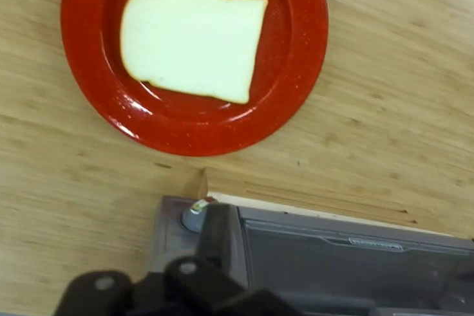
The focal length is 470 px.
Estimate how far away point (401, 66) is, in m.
0.529
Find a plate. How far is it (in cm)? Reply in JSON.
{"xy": [186, 125], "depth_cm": 50.3}
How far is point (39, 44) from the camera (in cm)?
45.9
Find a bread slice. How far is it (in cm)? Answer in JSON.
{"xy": [192, 28], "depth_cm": 45.5}
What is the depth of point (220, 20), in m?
0.455
